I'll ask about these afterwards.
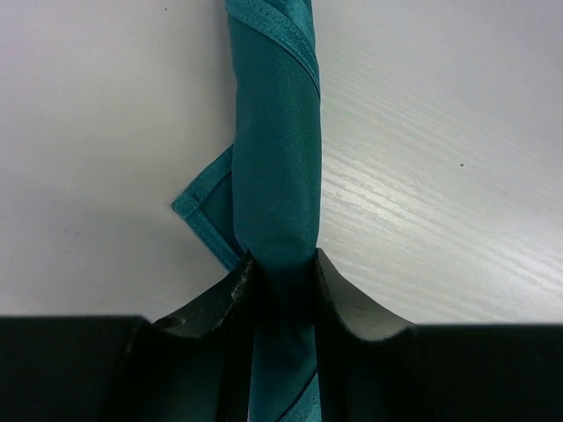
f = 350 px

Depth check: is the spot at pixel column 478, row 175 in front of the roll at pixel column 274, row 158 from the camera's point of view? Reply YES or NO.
NO.
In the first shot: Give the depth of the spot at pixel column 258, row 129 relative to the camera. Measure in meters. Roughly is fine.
~0.13 metres.
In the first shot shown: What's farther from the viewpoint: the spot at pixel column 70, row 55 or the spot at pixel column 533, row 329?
The spot at pixel column 70, row 55.
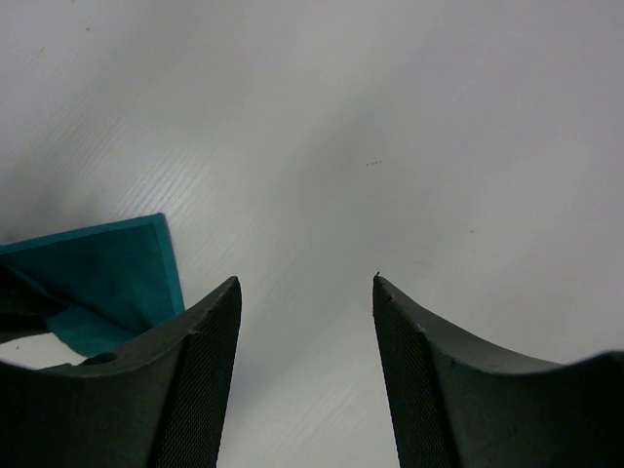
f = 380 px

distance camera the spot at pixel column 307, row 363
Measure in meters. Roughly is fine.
~0.33 metres.
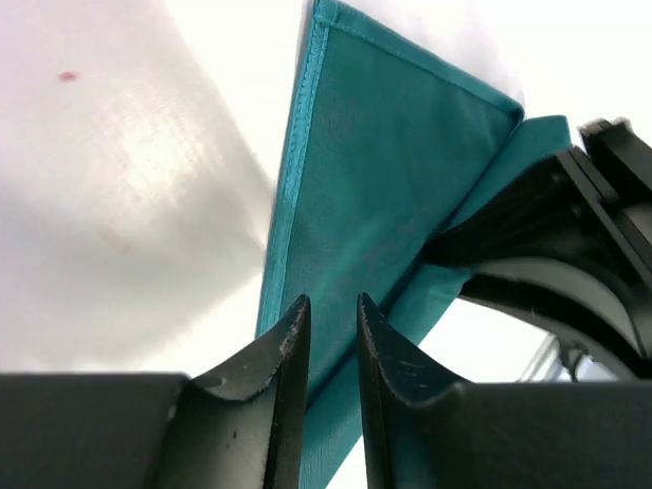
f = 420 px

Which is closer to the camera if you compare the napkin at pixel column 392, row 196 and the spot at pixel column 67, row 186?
The spot at pixel column 67, row 186.
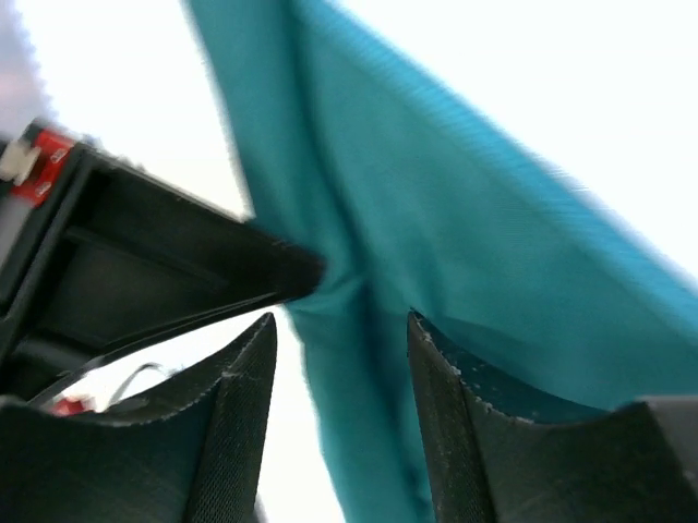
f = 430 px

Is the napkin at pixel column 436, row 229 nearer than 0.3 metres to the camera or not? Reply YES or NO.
YES.
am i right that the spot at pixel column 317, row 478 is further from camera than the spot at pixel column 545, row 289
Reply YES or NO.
YES.
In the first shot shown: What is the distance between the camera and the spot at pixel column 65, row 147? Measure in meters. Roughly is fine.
~0.14 metres.
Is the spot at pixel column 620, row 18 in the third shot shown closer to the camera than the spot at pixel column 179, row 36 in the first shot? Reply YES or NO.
NO.
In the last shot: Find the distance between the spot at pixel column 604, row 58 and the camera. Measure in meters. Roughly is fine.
~0.09 metres.
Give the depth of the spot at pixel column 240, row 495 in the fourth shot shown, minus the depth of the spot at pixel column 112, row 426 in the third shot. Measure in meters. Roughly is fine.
0.06 metres.
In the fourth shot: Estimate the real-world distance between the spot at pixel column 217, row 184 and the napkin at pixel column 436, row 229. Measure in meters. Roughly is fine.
~0.12 metres.
